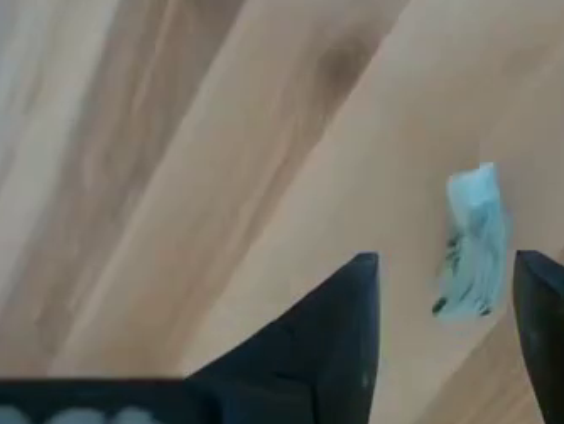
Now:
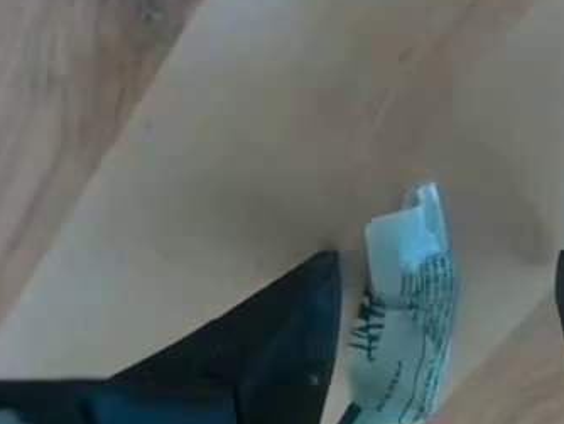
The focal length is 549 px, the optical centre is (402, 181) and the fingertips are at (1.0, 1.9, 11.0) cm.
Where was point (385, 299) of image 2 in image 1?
[463, 230]
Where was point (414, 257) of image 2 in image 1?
[479, 204]
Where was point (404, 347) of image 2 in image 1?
[474, 260]
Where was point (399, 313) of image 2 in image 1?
[471, 238]
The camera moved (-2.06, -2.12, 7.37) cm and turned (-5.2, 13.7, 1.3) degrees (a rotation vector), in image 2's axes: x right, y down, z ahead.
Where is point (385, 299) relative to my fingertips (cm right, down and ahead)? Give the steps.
In image 1: (463, 230)
Lens distortion: small
Corrected for the turn = (463, 230) rotated by (5.2, -13.7, -1.3) degrees = (332, 180)
Shift in y = 180 - 299 = -119 px
Pixels from centre = 180 - 181 = -1 px
Depth = (focal length * move down - pixels from centre * move ahead) / shift = (549 * (-2.12) - (-1) * 7.37) / (-119) = (-1163.88 - (-7.37)) / (-119) = -1156.51 / (-119) = 9.7 cm
Right of the camera = (x - centre x) * depth / focal length = (385 - 402) * 9.7 / 549 = -0.3 cm
Down from the camera = (y - centre y) * depth / focal length = (299 - 181) * 9.7 / 549 = 2.1 cm
Offset = (right, down, depth) - fingertips = (-0.3, 2.1, 9.7) - (1.0, 1.9, 11.0) = (-1.3, 0.2, -1.3) cm
Between the fingers? yes
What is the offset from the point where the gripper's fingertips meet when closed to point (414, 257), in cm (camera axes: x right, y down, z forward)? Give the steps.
In image 1: (479, 204)
Lens distortion: small
Corrected for the turn = (479, 204) rotated by (5.2, -13.7, -1.3) degrees = (347, 154)
Shift in y = 154 - 257 = -103 px
Pixels from centre = 154 - 181 = -27 px
Depth = (focal length * move down - pixels from centre * move ahead) / shift = (549 * (-2.12) - (-27) * 7.37) / (-103) = (-1163.88 - (-198.99)) / (-103) = -964.89 / (-103) = 9.4 cm
Right of the camera = (x - centre x) * depth / focal length = (414 - 402) * 9.4 / 549 = 0.2 cm
Down from the camera = (y - centre y) * depth / focal length = (257 - 181) * 9.4 / 549 = 1.3 cm
Offset = (right, down, depth) - fingertips = (0.2, 1.3, 9.4) - (1.0, 1.9, 11.0) = (-0.8, -0.6, -1.6) cm
Between the fingers? maybe
